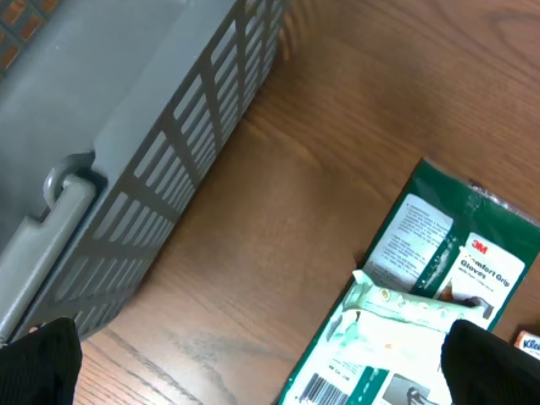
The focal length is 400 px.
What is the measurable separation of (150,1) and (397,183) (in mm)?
325

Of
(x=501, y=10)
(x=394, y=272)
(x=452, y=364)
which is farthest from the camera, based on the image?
(x=501, y=10)

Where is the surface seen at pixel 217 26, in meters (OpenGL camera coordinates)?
(-0.019, 0.065, -0.144)

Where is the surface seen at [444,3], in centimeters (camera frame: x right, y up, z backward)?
(19.9, 22.8, -45.4)

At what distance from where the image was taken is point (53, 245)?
5.03 inches

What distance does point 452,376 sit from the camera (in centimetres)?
9.2

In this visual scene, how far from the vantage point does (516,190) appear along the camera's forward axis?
41.1cm

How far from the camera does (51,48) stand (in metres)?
0.402

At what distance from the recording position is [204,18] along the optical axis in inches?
5.69

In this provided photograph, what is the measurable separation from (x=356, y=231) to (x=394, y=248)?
0.129 ft

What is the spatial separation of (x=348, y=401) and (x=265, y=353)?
86 millimetres

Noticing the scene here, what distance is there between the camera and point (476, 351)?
0.083m

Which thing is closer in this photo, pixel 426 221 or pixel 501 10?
pixel 426 221

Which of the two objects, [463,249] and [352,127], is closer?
[463,249]

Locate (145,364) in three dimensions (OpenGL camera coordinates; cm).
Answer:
(-11.9, -15.5, -37.5)

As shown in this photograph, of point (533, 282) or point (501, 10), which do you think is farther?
point (501, 10)

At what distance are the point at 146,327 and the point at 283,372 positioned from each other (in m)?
0.138

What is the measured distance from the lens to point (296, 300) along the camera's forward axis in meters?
0.387

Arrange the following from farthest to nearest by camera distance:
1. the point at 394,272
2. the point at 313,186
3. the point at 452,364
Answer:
the point at 313,186 > the point at 394,272 > the point at 452,364

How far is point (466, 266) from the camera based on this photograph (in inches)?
15.01

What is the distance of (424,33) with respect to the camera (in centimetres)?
44.6

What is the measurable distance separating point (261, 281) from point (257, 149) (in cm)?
13.6

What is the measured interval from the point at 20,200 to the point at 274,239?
25.2 cm
